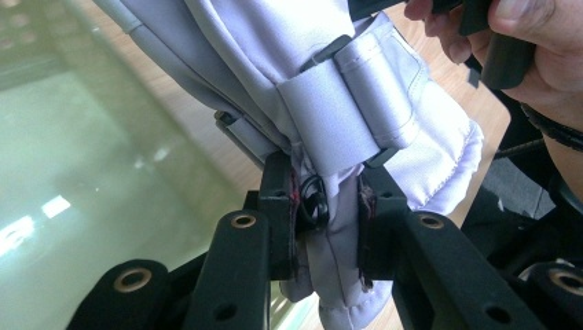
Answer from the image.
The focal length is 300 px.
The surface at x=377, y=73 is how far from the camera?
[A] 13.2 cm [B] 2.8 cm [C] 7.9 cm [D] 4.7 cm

[C]

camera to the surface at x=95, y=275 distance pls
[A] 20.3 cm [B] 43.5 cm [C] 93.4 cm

[A]

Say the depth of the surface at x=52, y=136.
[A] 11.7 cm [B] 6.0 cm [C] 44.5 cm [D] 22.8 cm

[D]

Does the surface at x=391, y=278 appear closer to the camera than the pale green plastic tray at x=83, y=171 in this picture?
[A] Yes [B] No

[A]

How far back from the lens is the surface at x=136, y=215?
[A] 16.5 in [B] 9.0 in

[B]

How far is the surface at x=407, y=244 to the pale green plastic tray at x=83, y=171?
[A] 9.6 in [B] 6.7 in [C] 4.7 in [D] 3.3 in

[A]

